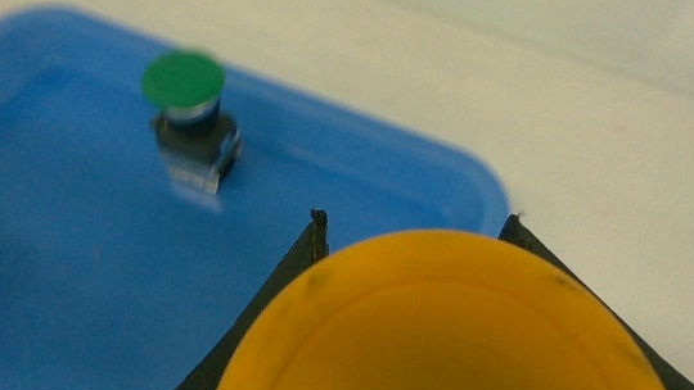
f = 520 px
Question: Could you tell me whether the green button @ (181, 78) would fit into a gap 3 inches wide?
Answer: yes

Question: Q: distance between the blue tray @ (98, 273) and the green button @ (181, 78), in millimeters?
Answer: around 104 millimeters

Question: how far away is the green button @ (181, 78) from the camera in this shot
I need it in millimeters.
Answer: around 235 millimeters

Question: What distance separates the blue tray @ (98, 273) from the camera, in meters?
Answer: around 0.248 meters

